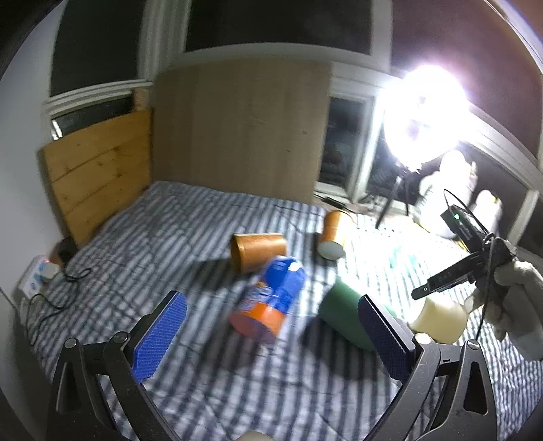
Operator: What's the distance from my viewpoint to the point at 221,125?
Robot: About 0.564 m.
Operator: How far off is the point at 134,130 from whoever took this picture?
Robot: About 0.537 m.
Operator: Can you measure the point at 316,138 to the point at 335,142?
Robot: About 0.141 m.
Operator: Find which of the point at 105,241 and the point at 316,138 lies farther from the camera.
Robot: The point at 316,138.
